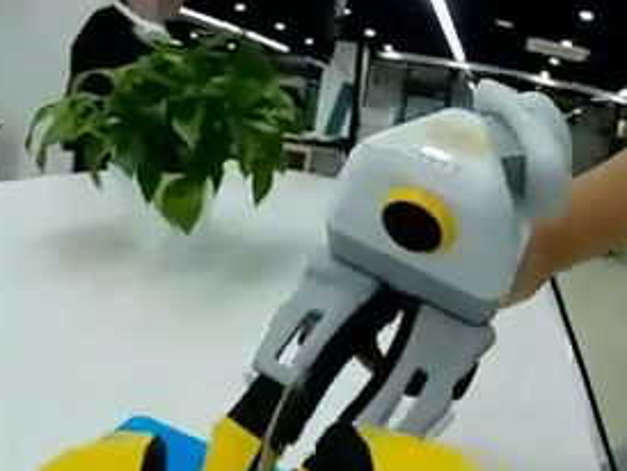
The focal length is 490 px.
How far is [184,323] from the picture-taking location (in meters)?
0.496

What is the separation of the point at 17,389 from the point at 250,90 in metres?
0.476

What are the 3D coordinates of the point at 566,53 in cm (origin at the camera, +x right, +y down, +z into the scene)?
(304.3, -207.4, 485.5)

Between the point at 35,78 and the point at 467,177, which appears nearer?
the point at 467,177

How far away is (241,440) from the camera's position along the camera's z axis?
0.160 m

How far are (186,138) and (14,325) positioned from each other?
283 millimetres

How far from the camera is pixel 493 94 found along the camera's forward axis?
16.9cm

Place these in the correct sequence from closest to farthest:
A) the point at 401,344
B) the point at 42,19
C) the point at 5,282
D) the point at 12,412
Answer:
the point at 401,344 < the point at 12,412 < the point at 5,282 < the point at 42,19

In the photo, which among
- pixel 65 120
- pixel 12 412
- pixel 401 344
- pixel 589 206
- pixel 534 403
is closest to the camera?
pixel 401 344

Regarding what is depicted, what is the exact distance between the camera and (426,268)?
0.559 feet

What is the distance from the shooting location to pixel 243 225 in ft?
3.091

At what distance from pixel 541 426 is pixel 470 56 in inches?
220.66

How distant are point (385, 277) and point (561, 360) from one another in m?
0.476

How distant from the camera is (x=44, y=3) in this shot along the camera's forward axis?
2542 mm

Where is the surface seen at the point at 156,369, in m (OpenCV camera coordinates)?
(-0.137, 0.120, 0.402)

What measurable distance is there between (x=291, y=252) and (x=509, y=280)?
664 millimetres

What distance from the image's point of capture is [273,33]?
17.190ft

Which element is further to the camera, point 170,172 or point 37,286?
point 170,172

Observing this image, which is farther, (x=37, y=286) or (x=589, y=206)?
(x=37, y=286)

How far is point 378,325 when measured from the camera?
7.92 inches

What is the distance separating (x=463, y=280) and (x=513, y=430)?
0.302 metres

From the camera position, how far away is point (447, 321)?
0.601 feet

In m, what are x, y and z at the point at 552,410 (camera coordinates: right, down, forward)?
(0.245, 0.175, 0.423)
